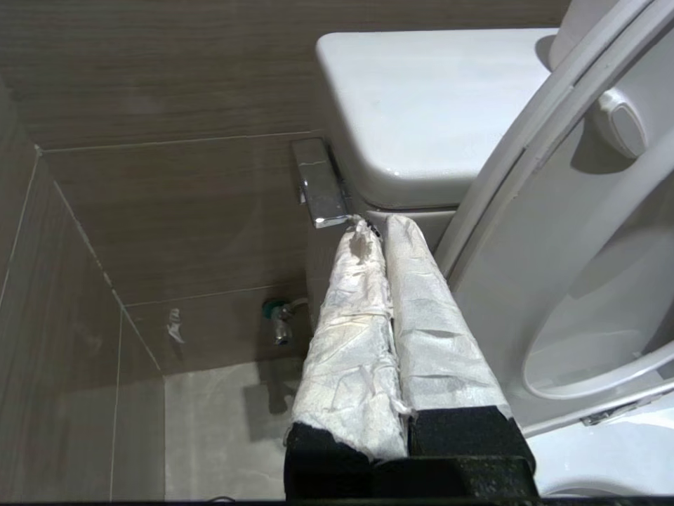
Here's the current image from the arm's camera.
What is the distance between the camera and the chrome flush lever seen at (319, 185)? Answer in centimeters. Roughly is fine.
31 centimeters
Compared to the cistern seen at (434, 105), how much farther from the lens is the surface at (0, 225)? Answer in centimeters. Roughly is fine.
9 centimeters
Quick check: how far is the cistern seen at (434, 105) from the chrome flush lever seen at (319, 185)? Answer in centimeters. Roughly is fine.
9 centimeters
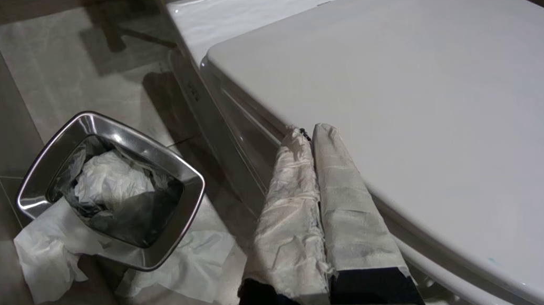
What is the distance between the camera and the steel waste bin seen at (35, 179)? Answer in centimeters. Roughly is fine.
46 centimeters
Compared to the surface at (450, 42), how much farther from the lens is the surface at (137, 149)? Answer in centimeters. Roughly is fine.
14 centimeters
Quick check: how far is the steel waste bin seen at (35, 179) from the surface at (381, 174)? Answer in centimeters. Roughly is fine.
45 centimeters
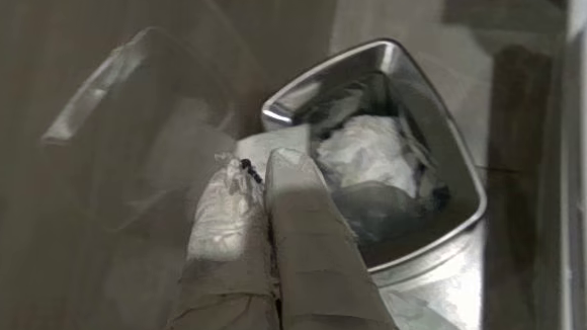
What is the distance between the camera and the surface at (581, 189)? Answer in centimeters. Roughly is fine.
50 centimeters
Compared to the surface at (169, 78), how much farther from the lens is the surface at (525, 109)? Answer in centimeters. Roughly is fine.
44 centimeters
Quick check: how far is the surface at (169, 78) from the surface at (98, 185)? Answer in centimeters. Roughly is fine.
13 centimeters
